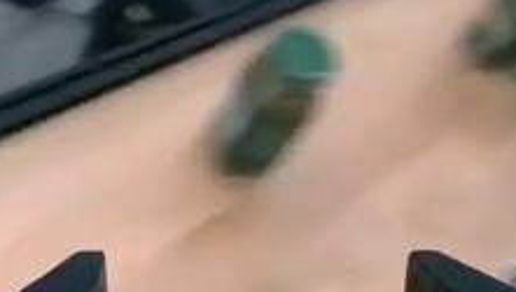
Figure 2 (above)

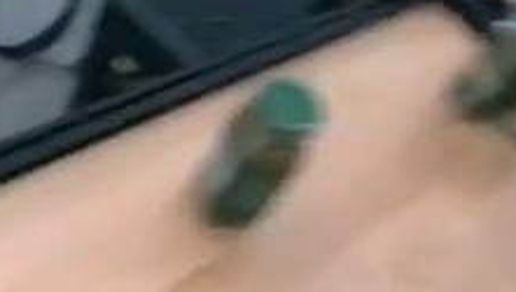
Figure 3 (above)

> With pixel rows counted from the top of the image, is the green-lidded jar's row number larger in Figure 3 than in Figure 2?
Yes.
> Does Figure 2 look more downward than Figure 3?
Yes.
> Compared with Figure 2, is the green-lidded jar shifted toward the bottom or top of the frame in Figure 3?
Bottom.
